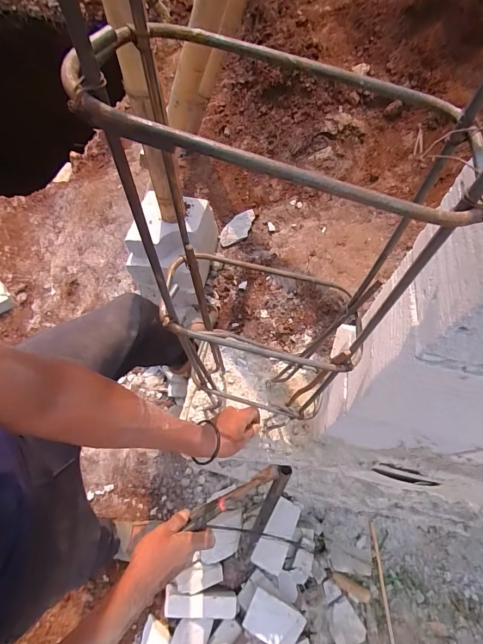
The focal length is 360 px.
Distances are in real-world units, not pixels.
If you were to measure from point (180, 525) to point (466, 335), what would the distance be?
49.3 cm

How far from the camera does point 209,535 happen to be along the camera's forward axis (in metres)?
0.55

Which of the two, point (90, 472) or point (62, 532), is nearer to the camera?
point (62, 532)

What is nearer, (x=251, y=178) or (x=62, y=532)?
(x=62, y=532)

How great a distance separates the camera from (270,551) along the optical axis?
1.15 metres

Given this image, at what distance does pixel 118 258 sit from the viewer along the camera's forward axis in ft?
4.48

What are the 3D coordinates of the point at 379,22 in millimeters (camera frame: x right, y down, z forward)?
(597, -1305, 1428)

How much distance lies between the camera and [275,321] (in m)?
1.15

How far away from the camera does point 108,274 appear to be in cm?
134.7

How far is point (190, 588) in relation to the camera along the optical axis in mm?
1081

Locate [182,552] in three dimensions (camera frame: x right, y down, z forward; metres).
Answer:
(-0.079, 0.312, 0.517)

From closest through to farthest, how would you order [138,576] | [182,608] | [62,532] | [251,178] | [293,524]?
[138,576]
[62,532]
[182,608]
[293,524]
[251,178]

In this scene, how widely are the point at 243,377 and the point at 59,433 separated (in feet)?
1.23

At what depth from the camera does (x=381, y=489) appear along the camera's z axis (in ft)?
2.85

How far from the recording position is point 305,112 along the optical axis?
1330 mm

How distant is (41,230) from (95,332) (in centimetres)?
109.9

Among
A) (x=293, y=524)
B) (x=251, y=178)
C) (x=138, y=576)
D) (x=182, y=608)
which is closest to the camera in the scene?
(x=138, y=576)

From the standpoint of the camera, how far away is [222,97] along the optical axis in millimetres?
1862

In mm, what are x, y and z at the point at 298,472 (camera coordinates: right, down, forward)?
(139, 357, 884)

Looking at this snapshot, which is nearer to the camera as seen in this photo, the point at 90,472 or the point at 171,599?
the point at 171,599

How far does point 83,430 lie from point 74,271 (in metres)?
1.11

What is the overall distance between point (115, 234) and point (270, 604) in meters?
1.34

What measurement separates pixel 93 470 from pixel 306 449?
872mm
